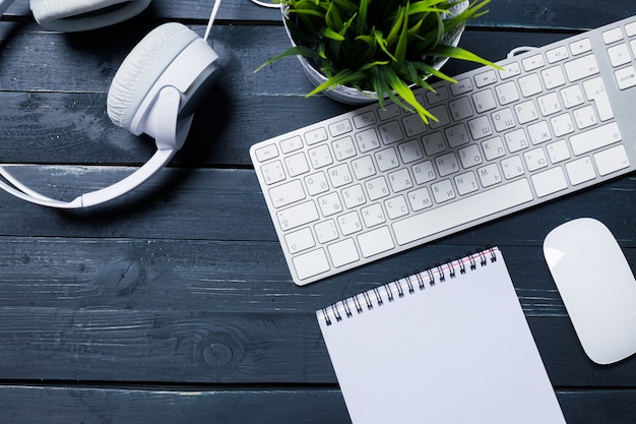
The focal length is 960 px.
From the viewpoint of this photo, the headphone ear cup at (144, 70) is 69.9 cm away.
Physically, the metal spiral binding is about 14.6 cm in length.
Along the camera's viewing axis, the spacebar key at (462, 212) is 74.1 cm out.
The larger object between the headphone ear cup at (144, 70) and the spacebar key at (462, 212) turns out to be the spacebar key.
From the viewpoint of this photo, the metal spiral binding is 74.7 cm away.
